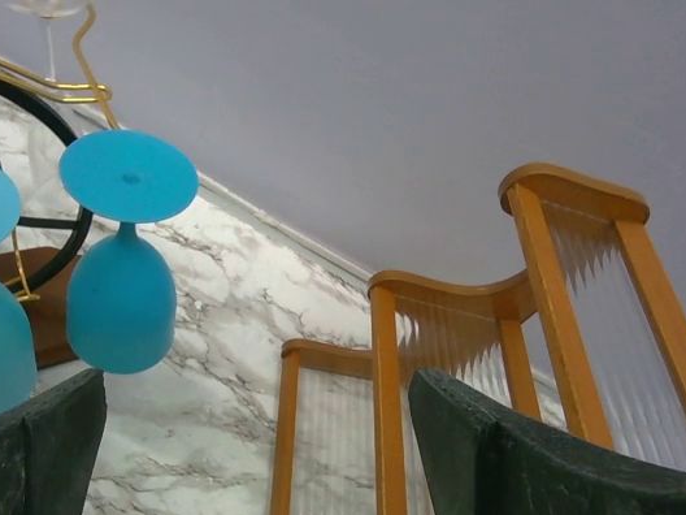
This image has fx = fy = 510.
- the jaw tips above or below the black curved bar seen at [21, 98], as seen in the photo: below
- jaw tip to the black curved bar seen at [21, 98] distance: 27.4 centimeters
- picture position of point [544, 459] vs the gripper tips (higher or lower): lower
